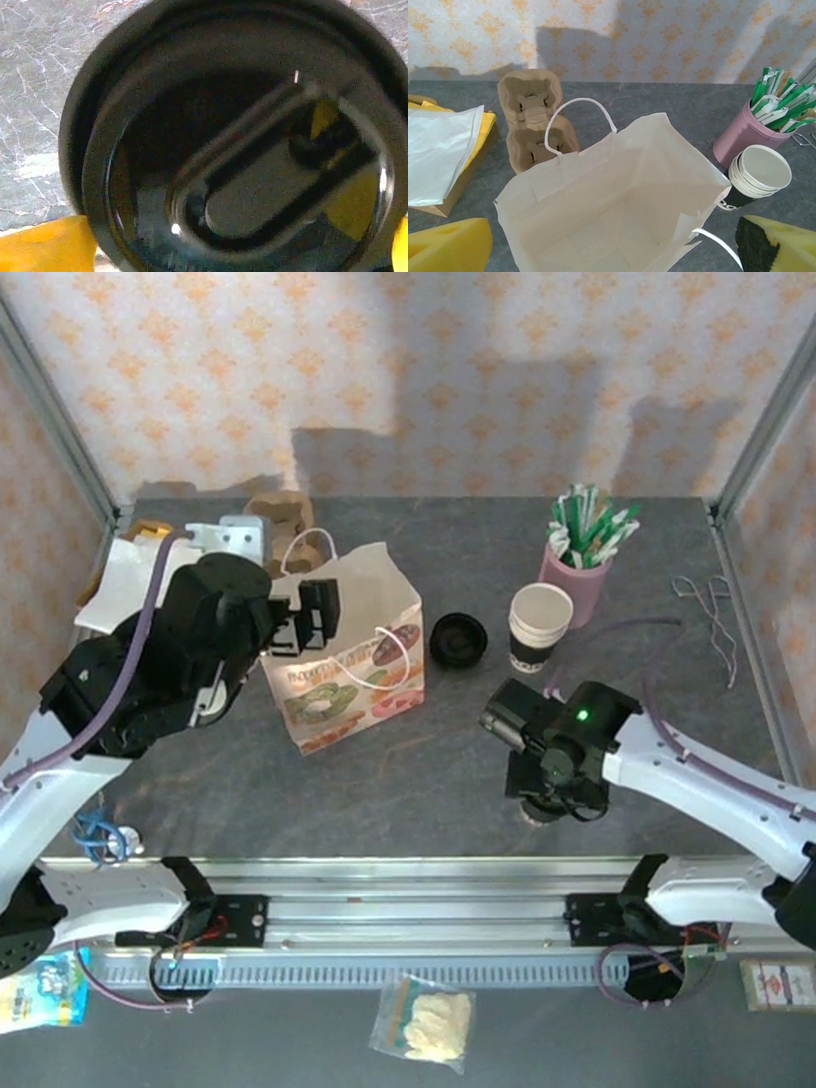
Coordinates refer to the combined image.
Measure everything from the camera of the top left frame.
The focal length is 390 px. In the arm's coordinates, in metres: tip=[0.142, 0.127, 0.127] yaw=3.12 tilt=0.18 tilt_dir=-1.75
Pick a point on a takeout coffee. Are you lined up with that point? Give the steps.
Takeout coffee: at (242, 153)
Going straight down, the gripper lands at: (247, 236)
Error right in the picture ≈ -0.001 m
Error up in the picture ≈ 0.024 m
Picture right, in the arm's axes = (cos(yaw), sin(yaw)) = (cos(3.12), sin(3.12)) = (-1.000, 0.022)
Picture up, in the arm's axes = (-sin(yaw), cos(yaw)) = (-0.022, -1.000)
Move = error right · picture right + error up · picture up = -0.001 · (-1.000, 0.022) + 0.024 · (-0.022, -1.000) = (0.000, -0.024) m
Target = tip + move = (0.142, 0.127) + (0.000, -0.024) = (0.142, 0.103) m
Length of the move = √(0.000² + (-0.024)²) = 0.024 m
Lined up (within 0.02 m)? 0.024 ≥ 0.02, so no
